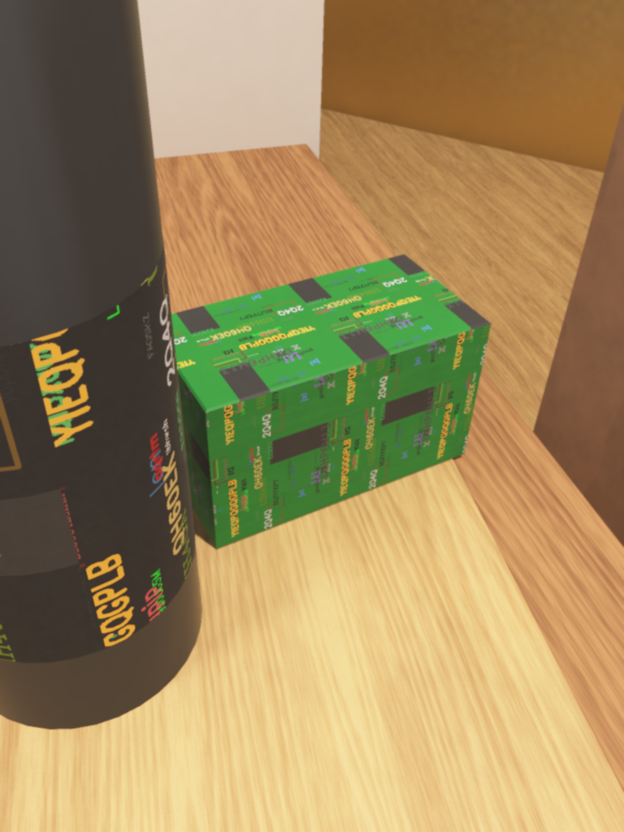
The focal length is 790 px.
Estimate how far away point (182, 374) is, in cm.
29.3
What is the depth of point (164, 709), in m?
0.272
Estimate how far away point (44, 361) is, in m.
0.174
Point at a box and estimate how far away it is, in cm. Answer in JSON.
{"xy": [322, 392], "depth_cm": 30.1}
